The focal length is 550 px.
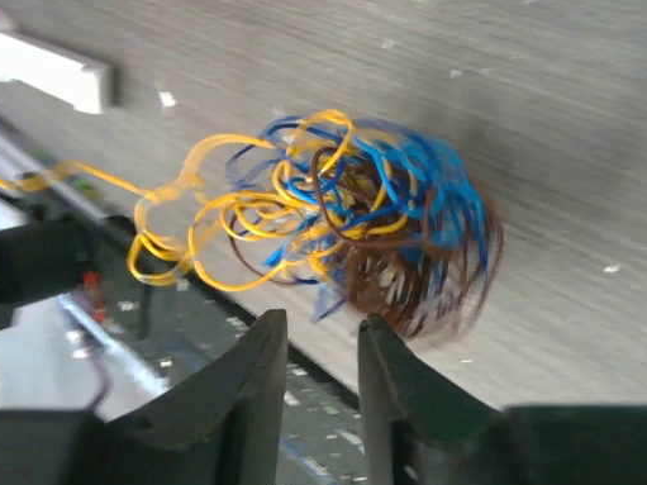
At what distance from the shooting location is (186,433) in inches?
2.61

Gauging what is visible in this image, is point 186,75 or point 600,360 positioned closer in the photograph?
point 600,360

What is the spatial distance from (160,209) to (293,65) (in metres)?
0.16

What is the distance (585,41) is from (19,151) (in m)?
0.49

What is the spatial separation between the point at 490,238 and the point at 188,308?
23.6 centimetres

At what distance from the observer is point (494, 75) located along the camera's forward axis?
0.21 metres

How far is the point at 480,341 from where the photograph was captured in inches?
9.43

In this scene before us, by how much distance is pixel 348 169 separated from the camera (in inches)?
7.98

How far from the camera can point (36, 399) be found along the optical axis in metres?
0.66

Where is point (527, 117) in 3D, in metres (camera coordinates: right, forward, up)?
(0.076, 0.203, 0.046)

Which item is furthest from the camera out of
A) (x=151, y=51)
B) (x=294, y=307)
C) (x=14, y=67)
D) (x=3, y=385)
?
(x=3, y=385)

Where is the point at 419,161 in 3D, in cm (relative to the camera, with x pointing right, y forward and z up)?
(3.4, 19.4, 2.9)

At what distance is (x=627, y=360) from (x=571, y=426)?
0.20 m

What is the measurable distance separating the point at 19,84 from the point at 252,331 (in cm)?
45.9

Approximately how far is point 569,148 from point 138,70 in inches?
10.78

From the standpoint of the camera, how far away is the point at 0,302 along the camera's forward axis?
15.12 inches

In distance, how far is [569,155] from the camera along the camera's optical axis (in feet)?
0.65

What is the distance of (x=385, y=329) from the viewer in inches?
4.92

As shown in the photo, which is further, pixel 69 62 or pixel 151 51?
pixel 69 62

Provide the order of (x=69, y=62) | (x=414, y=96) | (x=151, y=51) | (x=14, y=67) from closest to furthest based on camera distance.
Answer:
1. (x=414, y=96)
2. (x=151, y=51)
3. (x=69, y=62)
4. (x=14, y=67)

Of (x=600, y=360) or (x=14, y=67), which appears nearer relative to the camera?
(x=600, y=360)

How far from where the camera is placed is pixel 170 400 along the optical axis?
0.09 m

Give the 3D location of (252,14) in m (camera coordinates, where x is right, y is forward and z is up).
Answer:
(-0.036, 0.280, 0.115)
